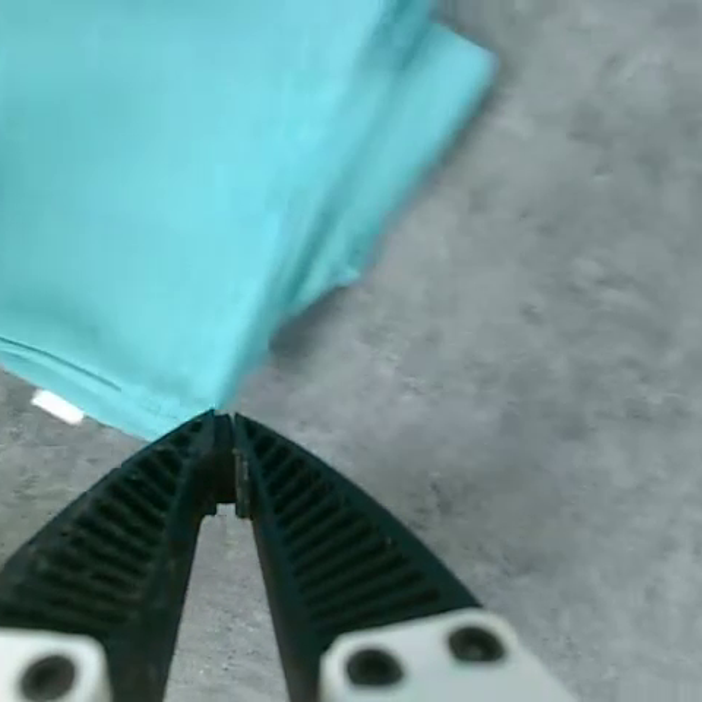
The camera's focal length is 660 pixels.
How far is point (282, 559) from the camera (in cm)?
9.4
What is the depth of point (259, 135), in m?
0.180
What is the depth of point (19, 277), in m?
0.201
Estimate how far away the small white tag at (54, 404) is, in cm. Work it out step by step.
Real span ≈ 1.8 cm
Endpoints: (34, 393), (81, 420)
Span in the image = sqrt((81 - 34)^2 + (420 - 393)^2) = 54 px
Distance from the camera = focal length * real span / span in the image = 660 * 1.8 / 54 = 22.0 cm
